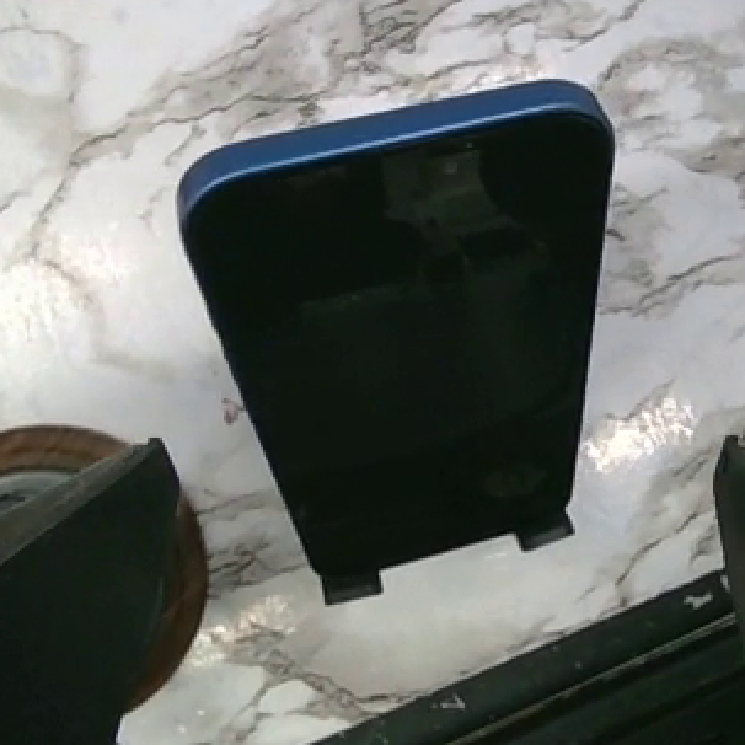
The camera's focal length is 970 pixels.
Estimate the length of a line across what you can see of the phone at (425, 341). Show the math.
Actual size: about 7.0 cm
Edges: (236, 384), (593, 303)
Apparent size = sqrt((593 - 236)^2 + (384 - 303)^2) = 366 px
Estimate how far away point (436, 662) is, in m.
0.311
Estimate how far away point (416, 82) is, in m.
0.303
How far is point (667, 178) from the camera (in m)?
0.318
